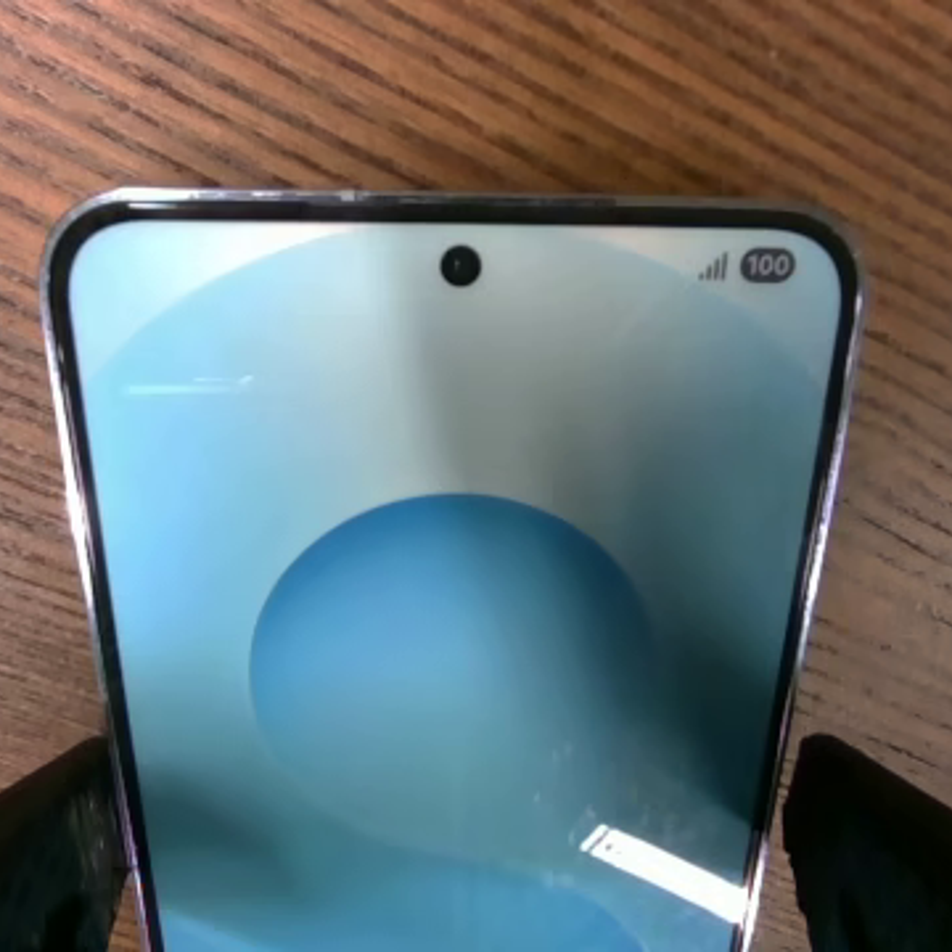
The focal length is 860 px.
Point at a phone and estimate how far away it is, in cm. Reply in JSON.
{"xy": [453, 413], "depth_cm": 7.3}
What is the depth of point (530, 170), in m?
0.078
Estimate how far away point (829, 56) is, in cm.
7.6
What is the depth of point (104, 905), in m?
0.087
